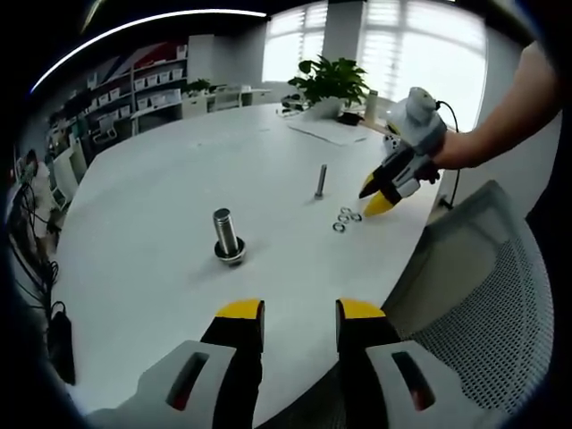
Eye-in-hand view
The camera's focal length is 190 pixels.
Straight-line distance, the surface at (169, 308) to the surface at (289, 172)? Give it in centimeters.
Approximately 32.2cm
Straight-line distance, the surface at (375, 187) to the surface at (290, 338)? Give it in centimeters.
Approximately 26.7cm
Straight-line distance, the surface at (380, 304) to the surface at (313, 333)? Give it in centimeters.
Approximately 8.4cm
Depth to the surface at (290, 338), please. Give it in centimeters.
Approximately 15.3cm
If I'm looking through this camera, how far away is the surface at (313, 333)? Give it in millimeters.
Approximately 158mm
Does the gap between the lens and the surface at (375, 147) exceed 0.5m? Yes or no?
Yes
